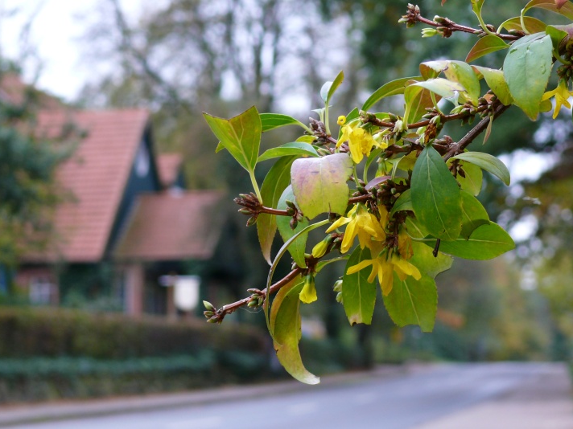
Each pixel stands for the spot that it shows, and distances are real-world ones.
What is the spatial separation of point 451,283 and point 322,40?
14.9 m

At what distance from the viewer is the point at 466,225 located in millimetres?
1124

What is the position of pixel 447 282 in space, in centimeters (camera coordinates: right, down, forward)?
(745, 314, 3640)

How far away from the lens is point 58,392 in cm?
1616

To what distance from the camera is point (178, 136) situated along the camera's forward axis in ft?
100.0

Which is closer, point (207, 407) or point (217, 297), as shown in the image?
point (207, 407)

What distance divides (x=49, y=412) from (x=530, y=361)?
5893cm

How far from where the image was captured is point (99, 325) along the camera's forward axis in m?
18.0

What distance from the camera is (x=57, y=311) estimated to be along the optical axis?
16885 mm

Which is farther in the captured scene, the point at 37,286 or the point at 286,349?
the point at 37,286

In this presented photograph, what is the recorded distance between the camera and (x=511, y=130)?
410 inches

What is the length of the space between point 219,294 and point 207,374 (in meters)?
4.67

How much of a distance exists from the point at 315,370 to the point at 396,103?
2437 centimetres

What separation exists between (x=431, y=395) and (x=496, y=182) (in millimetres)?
12435

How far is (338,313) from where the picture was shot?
31380 mm

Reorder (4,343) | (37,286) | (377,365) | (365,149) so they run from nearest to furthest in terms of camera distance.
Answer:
(365,149) → (4,343) → (37,286) → (377,365)

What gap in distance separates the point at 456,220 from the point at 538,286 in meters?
27.9

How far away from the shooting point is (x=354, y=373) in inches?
1274

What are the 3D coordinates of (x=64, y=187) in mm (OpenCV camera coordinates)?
(-5627, -684, 20060)

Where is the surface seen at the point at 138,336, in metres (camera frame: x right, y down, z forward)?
(-3.69, 3.03, 19.61)

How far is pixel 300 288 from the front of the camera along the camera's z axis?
119 centimetres

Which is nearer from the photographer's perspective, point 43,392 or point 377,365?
point 43,392

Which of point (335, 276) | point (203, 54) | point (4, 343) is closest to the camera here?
point (4, 343)
